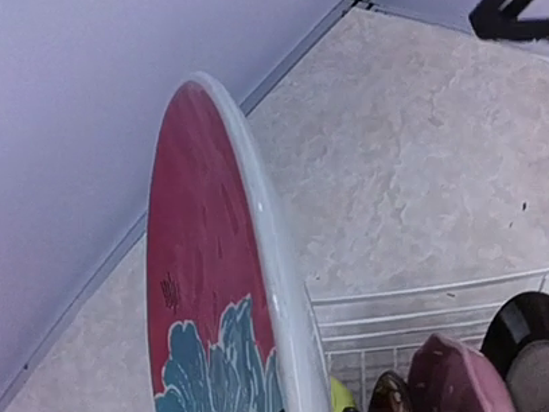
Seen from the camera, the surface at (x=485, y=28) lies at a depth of 21.0 cm.
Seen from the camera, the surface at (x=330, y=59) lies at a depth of 67.5 cm.
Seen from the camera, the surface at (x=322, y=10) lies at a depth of 74.3 cm.
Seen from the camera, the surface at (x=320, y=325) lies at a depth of 46.1 cm.
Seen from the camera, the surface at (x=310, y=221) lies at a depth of 53.0 cm.
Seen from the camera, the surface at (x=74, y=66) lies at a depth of 46.0 cm.
